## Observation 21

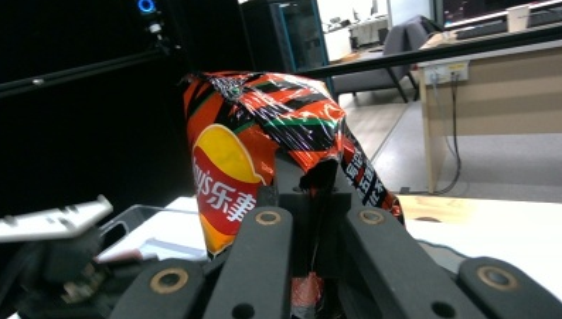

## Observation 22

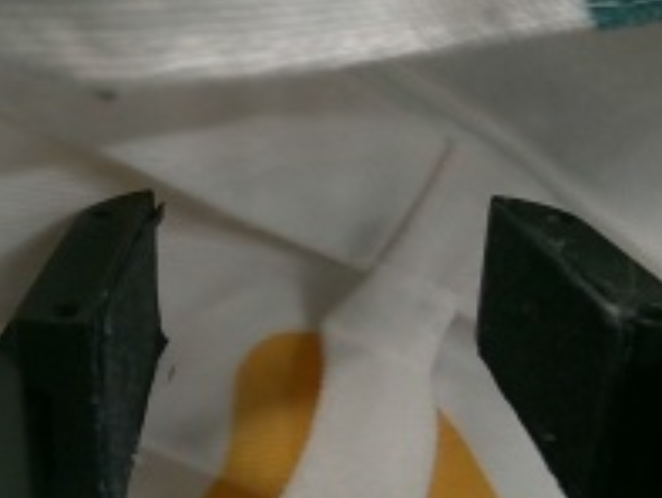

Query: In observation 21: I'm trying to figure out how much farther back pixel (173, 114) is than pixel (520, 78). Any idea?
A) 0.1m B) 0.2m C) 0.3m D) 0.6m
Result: C
